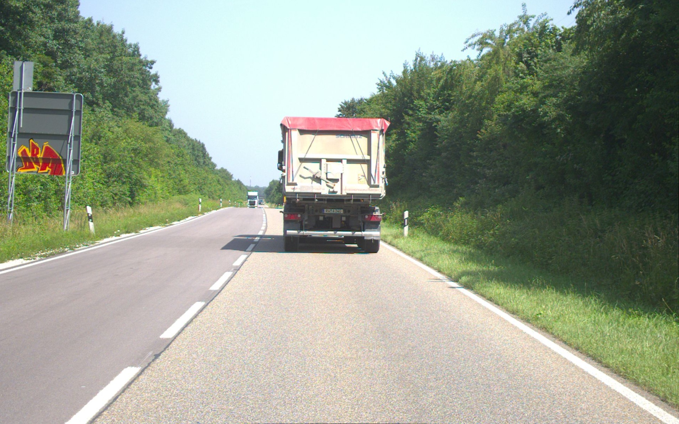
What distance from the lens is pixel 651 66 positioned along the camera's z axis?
27.3 m

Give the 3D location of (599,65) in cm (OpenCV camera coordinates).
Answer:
(640, -346, 2956)

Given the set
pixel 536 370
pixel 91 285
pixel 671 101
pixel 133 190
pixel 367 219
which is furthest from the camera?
pixel 133 190

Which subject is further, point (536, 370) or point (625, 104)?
point (625, 104)

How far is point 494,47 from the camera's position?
48020 millimetres

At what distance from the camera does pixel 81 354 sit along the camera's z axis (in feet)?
37.0

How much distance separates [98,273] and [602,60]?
14.3 metres

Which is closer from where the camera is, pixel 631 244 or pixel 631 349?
pixel 631 349

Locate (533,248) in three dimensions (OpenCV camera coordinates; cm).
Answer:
(438, 91, 2695)

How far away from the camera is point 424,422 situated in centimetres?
819

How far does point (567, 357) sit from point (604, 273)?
356 inches

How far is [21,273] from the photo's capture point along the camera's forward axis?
20.8m

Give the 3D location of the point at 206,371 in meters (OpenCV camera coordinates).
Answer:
(-1.12, 1.40, 10.43)

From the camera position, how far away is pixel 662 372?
1001 centimetres

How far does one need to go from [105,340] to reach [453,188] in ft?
139

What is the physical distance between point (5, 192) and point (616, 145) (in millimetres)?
18284

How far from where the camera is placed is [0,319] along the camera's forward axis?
13825 millimetres

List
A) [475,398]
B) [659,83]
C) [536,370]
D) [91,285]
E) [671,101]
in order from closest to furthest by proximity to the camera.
[475,398] → [536,370] → [91,285] → [671,101] → [659,83]

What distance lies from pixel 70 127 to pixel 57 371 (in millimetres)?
28173

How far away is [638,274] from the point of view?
1773cm

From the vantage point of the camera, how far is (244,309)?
15.6 meters

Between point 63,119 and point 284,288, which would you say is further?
point 63,119

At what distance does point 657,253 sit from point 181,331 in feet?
28.5
